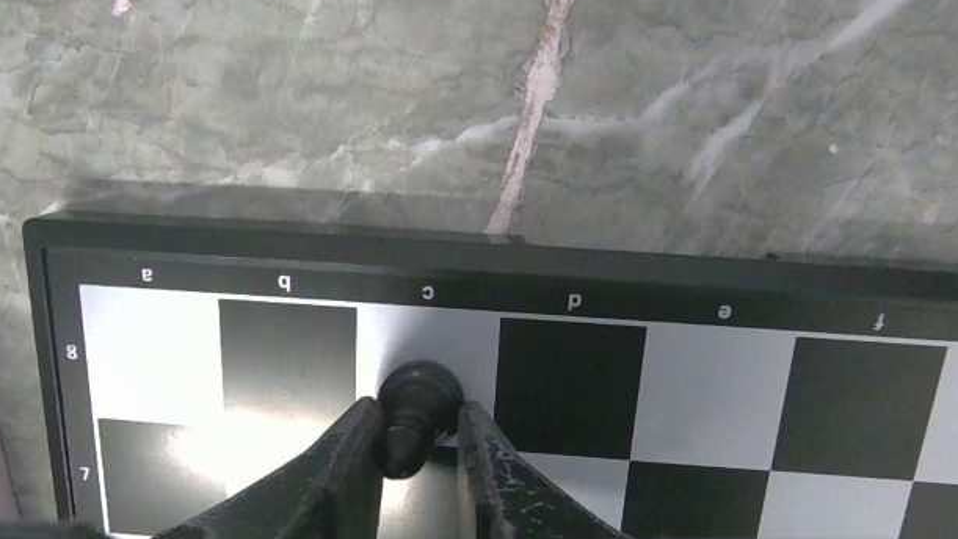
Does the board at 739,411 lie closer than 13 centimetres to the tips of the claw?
Yes
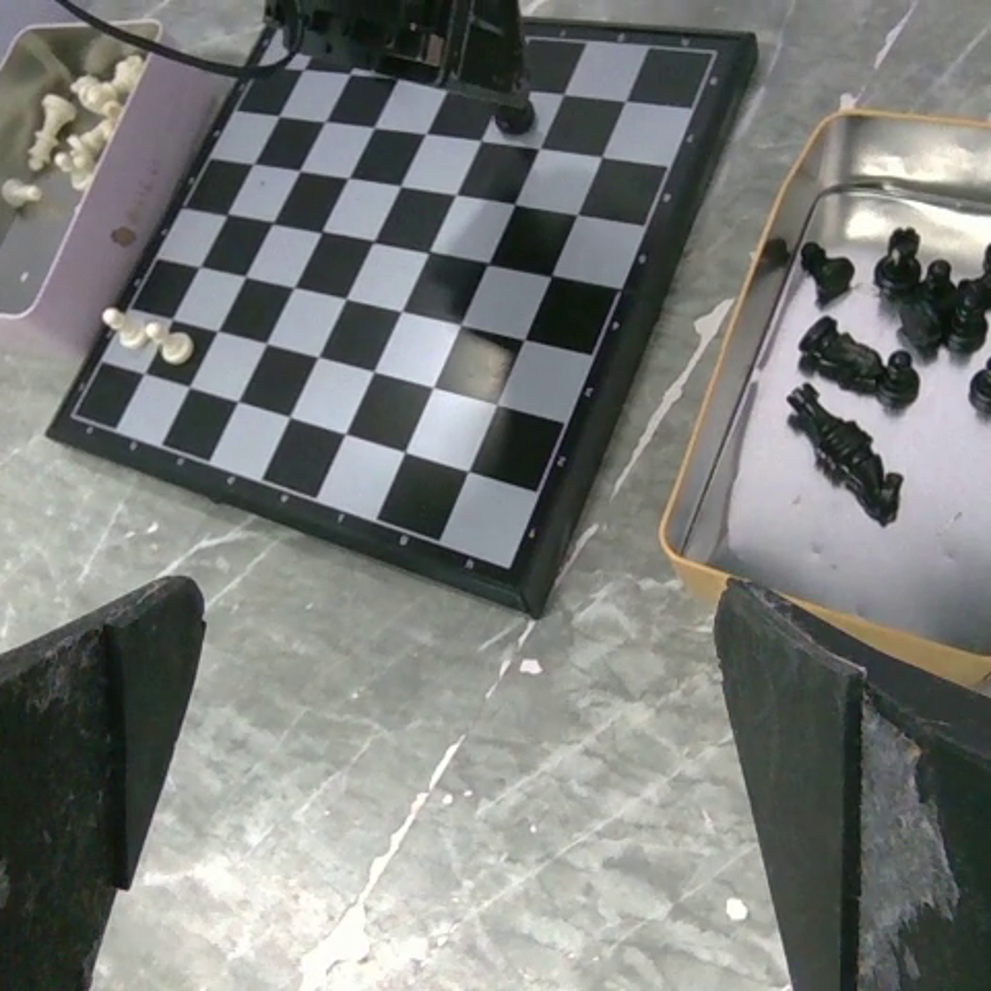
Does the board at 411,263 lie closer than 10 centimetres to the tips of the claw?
No
